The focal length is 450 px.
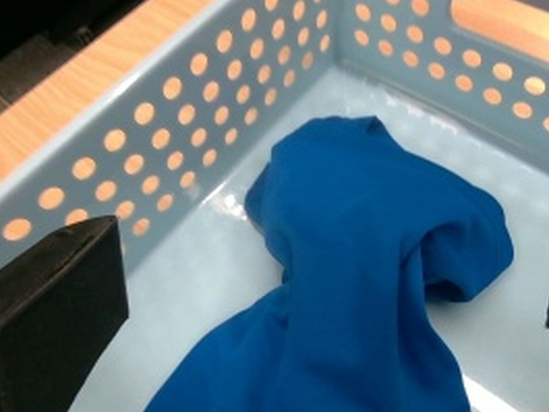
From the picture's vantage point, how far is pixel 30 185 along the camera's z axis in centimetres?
15.2

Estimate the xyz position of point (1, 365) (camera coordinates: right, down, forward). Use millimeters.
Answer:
(-34, 20, 58)

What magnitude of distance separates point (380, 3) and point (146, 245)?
0.160 meters

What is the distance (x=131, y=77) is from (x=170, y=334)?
110mm

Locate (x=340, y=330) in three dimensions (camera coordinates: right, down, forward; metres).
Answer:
(0.021, 0.038, 0.139)

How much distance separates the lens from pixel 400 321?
0.139 m

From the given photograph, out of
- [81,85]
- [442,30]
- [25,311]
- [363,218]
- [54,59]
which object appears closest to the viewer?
[25,311]

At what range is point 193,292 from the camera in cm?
20.8

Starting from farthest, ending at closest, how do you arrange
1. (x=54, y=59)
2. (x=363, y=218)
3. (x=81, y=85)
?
(x=54, y=59) → (x=81, y=85) → (x=363, y=218)

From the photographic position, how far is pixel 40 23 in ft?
3.757

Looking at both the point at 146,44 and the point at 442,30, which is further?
the point at 146,44

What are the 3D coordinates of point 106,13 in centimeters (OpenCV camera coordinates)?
(-46.5, -53.7, 126.1)

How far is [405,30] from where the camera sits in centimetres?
21.4

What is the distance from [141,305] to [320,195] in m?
0.099

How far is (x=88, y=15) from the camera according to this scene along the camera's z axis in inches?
47.50

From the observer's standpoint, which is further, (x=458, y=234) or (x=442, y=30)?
(x=442, y=30)

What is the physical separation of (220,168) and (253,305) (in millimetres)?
72

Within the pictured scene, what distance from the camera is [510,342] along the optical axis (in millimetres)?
178

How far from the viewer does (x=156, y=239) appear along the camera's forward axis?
217 mm

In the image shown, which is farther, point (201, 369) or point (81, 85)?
point (81, 85)

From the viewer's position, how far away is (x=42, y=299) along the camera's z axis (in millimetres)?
65

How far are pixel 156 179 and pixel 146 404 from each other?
9.4 cm

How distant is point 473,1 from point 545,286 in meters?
0.180
